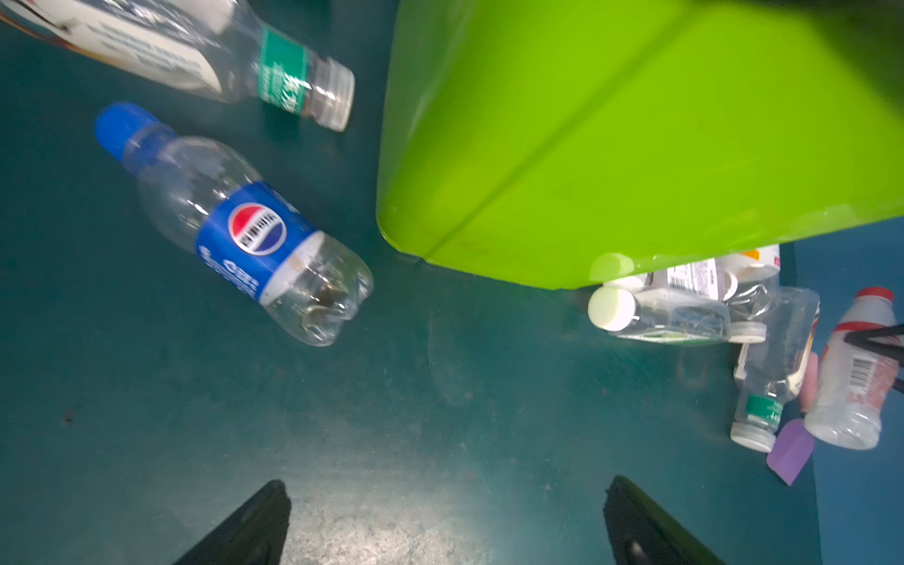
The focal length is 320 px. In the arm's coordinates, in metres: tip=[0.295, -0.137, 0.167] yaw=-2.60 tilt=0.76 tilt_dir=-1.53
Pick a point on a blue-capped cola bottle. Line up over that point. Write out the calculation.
Blue-capped cola bottle: pixel (245, 230)
Where the gripper would land: (356, 422)
Offset right in the image ~ -0.072 m
Offset up in the image ~ 0.104 m
Image right, in the arm's axes = (cos(yaw), sin(yaw)) = (cos(-2.60), sin(-2.60)) = (-0.857, -0.516)
Image up, in the arm's axes = (-sin(yaw), cos(yaw)) = (0.516, -0.857)
Move = offset right * image right + offset up * image up = -0.072 * (-0.857, -0.516) + 0.104 * (0.516, -0.857) = (0.115, -0.052) m
Target = tip + move = (0.295, -0.137) + (0.115, -0.052) = (0.410, -0.189) m
Distance to move = sqrt(0.115**2 + (-0.052)**2) = 0.126 m
Lined up before moving (within 0.02 m)? 0.126 >= 0.02, so no
